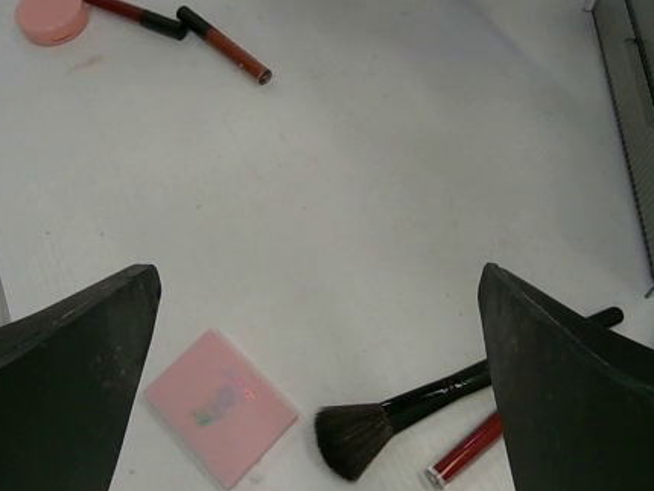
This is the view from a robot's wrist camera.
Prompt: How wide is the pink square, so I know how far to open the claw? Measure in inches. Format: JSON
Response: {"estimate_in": 3}

